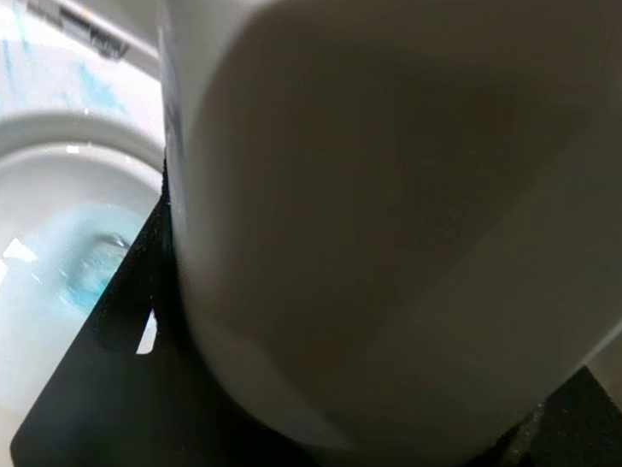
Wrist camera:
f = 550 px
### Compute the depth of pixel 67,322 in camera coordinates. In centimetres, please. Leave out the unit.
55.8

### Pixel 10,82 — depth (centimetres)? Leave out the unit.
44.2

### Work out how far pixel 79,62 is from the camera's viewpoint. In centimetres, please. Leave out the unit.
46.0

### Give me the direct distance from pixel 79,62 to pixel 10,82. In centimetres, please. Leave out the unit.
6.1

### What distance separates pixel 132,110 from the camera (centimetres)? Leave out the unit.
46.1

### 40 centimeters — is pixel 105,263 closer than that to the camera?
no

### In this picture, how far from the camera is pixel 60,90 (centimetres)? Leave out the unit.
45.0

